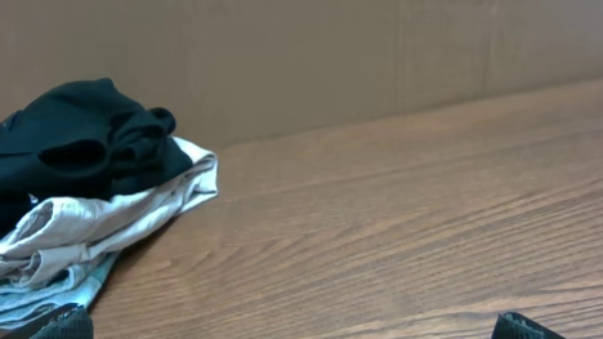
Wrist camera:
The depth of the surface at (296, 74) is 23 inches.
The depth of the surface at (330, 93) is 24 inches.
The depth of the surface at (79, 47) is 20 inches.
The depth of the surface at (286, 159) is 22 inches.
